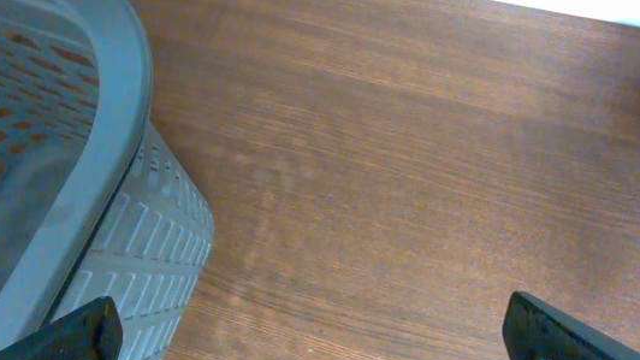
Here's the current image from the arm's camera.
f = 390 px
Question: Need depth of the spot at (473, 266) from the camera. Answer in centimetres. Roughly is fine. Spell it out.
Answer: Thirty-nine centimetres.

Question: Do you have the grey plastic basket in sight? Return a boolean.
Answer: True

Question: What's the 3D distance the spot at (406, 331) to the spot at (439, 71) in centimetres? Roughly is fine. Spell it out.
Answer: Twenty-nine centimetres.

